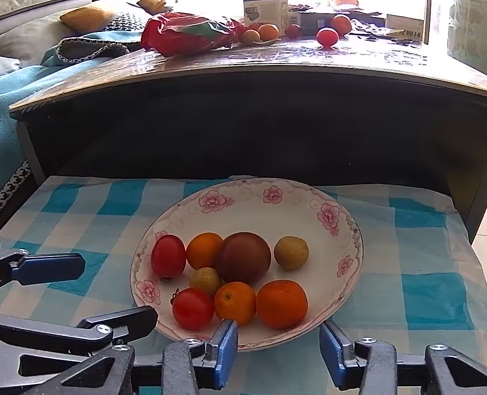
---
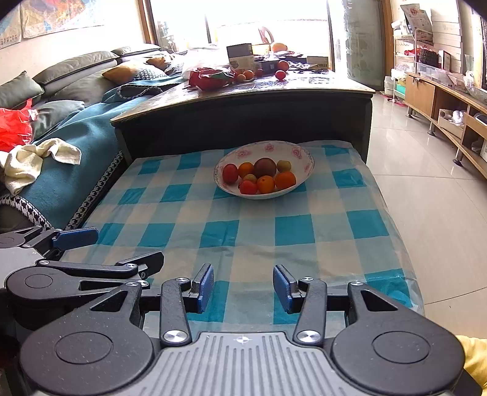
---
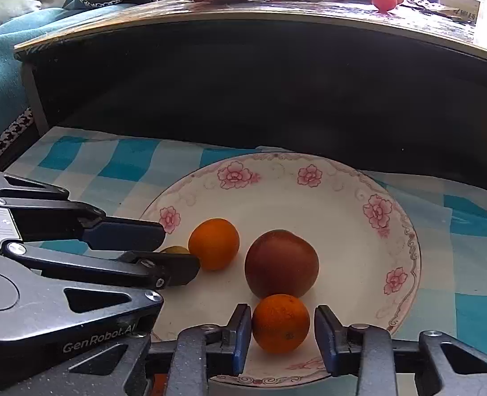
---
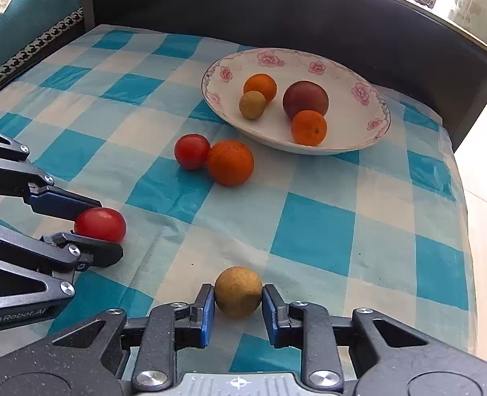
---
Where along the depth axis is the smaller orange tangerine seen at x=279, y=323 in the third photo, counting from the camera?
The smaller orange tangerine seen at x=279, y=323 in the third photo appears at a camera distance of 14.7 centimetres.
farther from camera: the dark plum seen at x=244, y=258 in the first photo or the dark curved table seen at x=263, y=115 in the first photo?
Of the dark plum seen at x=244, y=258 in the first photo and the dark curved table seen at x=263, y=115 in the first photo, the one sitting further away is the dark curved table.
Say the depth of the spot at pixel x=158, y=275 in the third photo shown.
Measured from the camera, the spot at pixel x=158, y=275 in the third photo shown is 14.2 centimetres away.
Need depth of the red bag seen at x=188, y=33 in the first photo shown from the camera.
In camera coordinates, the red bag seen at x=188, y=33 in the first photo shown has a depth of 34.6 centimetres.
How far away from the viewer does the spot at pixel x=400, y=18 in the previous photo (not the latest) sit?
The depth at the spot at pixel x=400, y=18 in the previous photo (not the latest) is 24.2 centimetres.
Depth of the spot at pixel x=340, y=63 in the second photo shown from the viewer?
The estimated depth of the spot at pixel x=340, y=63 in the second photo shown from the camera is 219.0 centimetres.
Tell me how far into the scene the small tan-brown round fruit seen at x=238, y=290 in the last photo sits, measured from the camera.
From where the picture was taken, the small tan-brown round fruit seen at x=238, y=290 in the last photo is about 13.0 centimetres away.
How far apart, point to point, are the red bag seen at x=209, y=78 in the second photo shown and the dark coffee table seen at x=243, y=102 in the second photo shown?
Straight-line distance, the red bag seen at x=209, y=78 in the second photo shown to the dark coffee table seen at x=243, y=102 in the second photo shown: 12.2 centimetres.
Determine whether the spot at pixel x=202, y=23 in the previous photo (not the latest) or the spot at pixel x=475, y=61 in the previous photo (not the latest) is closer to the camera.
Comparing the spot at pixel x=202, y=23 in the previous photo (not the latest) with the spot at pixel x=475, y=61 in the previous photo (not the latest), the nearer to the camera is the spot at pixel x=475, y=61 in the previous photo (not the latest).
